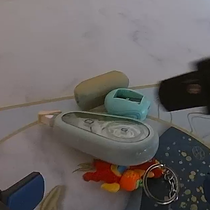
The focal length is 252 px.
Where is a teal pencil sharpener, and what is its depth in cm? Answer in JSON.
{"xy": [127, 103], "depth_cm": 21.0}
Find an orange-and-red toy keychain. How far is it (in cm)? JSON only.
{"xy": [116, 176], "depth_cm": 17.2}
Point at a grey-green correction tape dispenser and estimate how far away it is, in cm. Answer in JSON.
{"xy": [106, 137], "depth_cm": 17.7}
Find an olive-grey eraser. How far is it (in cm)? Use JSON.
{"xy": [102, 88], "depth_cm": 22.3}
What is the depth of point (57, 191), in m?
0.176
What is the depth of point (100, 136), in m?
0.177
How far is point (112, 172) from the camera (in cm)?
17.3
